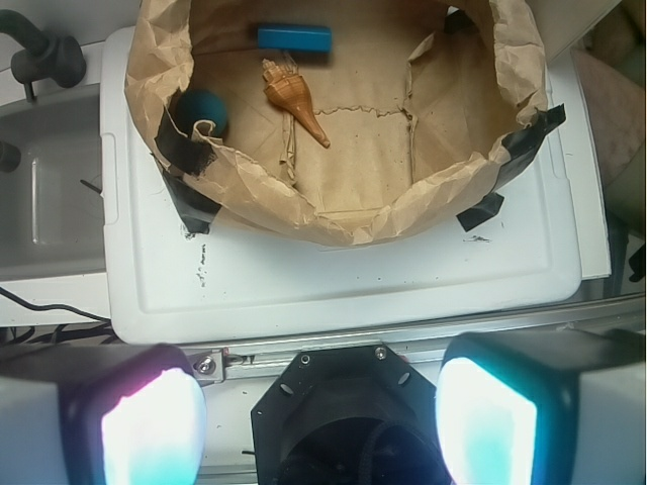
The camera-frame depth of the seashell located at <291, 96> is 26.8 centimetres.
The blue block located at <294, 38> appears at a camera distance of 26.9 centimetres.
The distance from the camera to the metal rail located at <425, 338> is 27.9 centimetres.
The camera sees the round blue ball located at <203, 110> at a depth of 27.2 centimetres.
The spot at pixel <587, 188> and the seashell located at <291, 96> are 27.9 centimetres apart.
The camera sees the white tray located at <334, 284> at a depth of 28.3 centimetres.
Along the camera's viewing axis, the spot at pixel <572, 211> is 28.4 centimetres out.
